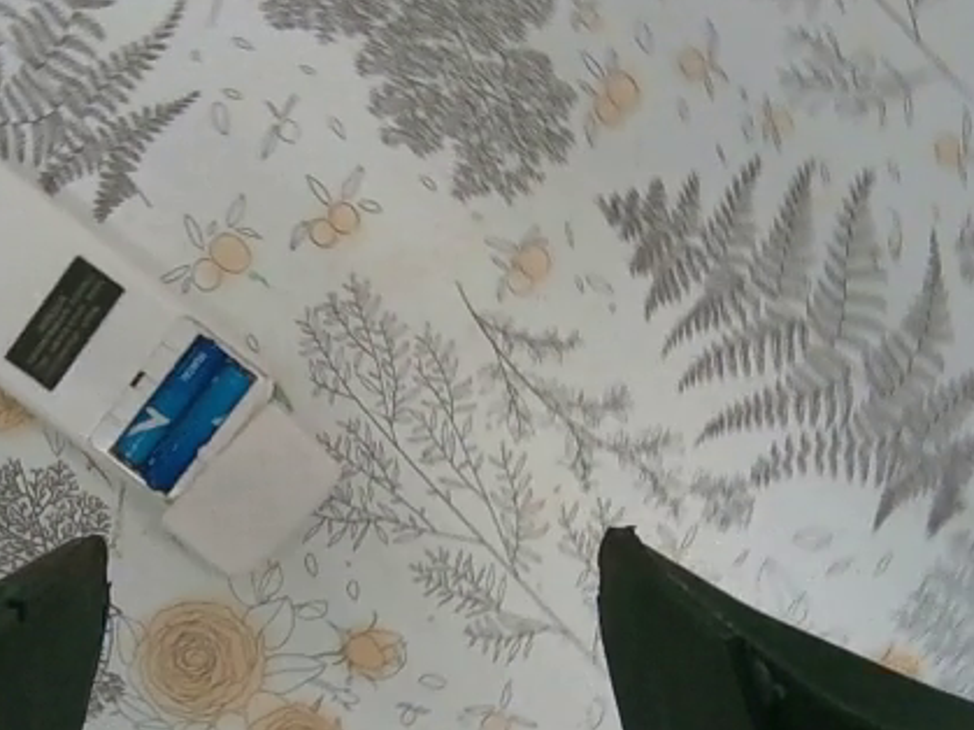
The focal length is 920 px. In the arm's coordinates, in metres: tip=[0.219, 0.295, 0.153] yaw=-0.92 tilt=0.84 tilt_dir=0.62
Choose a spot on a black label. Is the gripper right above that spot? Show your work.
Black label: pixel (84, 294)
Spot straight below the gripper: (341, 487)
Error right in the picture ~ -0.075 m
Error up in the picture ~ 0.057 m
Picture right, in the arm's axes = (cos(yaw), sin(yaw)) = (cos(-0.92), sin(-0.92)) = (0.606, -0.796)
Picture up, in the arm's axes = (-sin(yaw), cos(yaw)) = (0.796, 0.606)
Move = error right * picture right + error up * picture up = -0.075 * (0.606, -0.796) + 0.057 * (0.796, 0.606) = (0.000, 0.094) m
Target = tip + move = (0.219, 0.295) + (0.000, 0.094) = (0.219, 0.389) m
Distance to move = sqrt(0.000**2 + 0.094**2) = 0.094 m
Lined up (within 0.02 m)? 0.094 >= 0.02, so no
